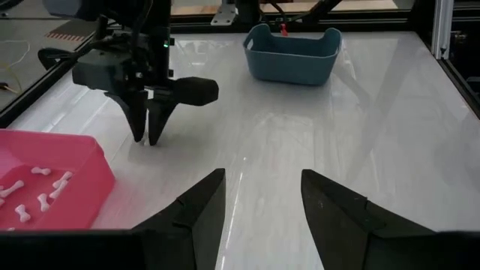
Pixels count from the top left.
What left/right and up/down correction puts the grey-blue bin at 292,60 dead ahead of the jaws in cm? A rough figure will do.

Right 7 centimeters, then up 4 centimeters.

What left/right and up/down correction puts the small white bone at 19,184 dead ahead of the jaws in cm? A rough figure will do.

Left 30 centimeters, then down 11 centimeters.

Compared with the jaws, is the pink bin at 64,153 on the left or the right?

Left.

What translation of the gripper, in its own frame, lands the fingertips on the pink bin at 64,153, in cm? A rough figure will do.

Left 23 centimeters, then down 7 centimeters, then forward 18 centimeters.

